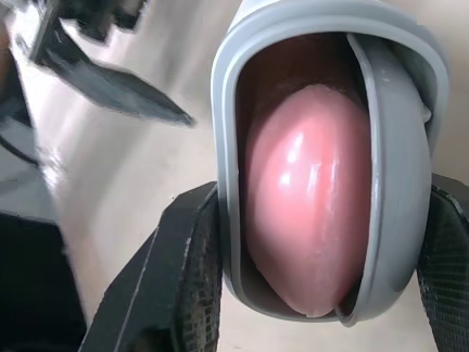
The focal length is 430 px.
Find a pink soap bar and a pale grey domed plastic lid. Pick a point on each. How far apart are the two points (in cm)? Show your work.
Pink soap bar: at (307, 162), depth ≈ 6.6 cm
Pale grey domed plastic lid: at (402, 60), depth ≈ 8.1 cm
Difference in the image plane ≈ 2.7 cm
Depth difference = 8.1 - 6.6 = 1.5 cm
Straight-line distance = sqrt(difference in the image plane^2 + depth difference^2) = sqrt(2.7^2 + 1.5^2) = 3.1 cm
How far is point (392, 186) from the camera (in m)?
0.066
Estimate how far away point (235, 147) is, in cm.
7.4
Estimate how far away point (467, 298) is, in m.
0.066
